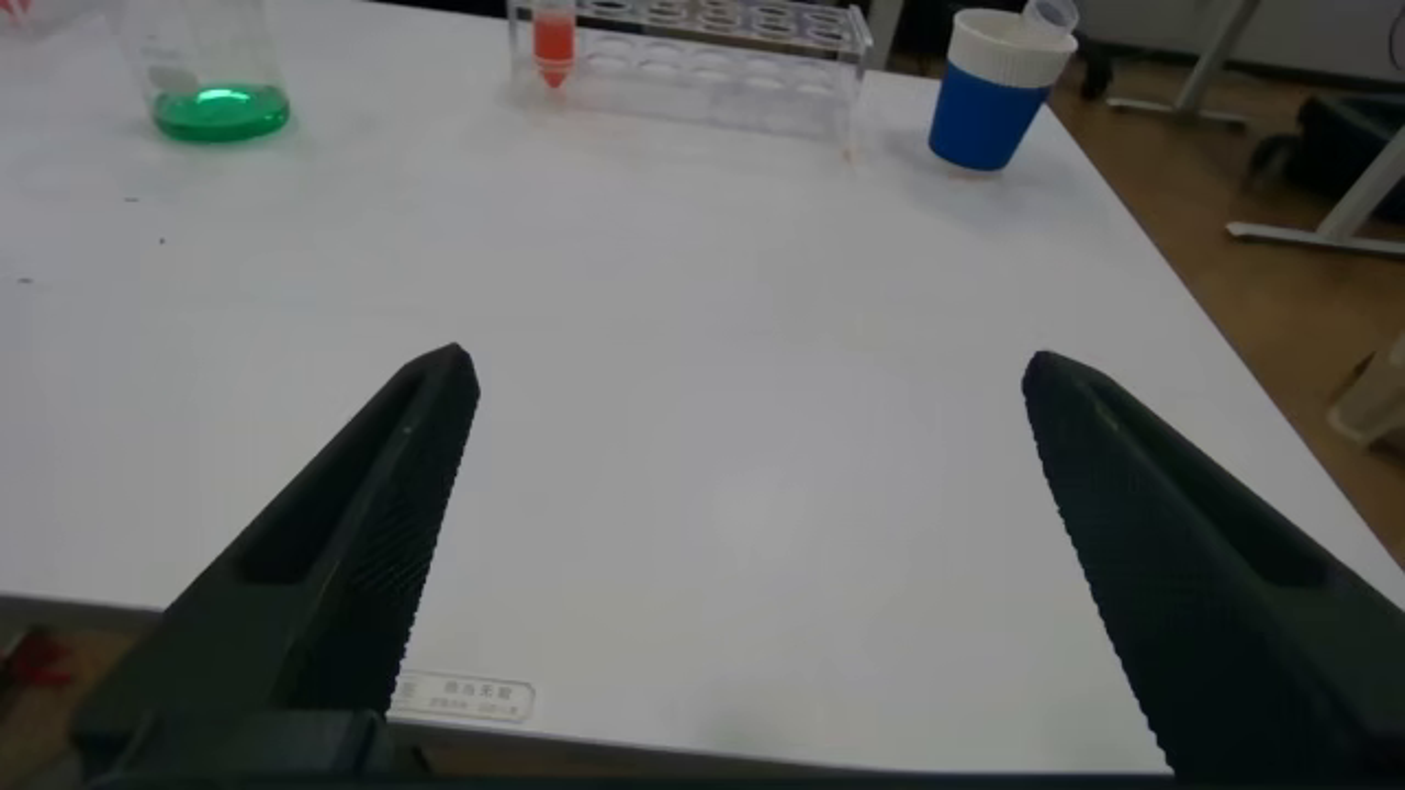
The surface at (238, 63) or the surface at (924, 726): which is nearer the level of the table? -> The surface at (924, 726)
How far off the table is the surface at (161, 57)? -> 1.9 inches
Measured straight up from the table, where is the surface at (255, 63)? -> 1.7 inches
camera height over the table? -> 8.8 inches
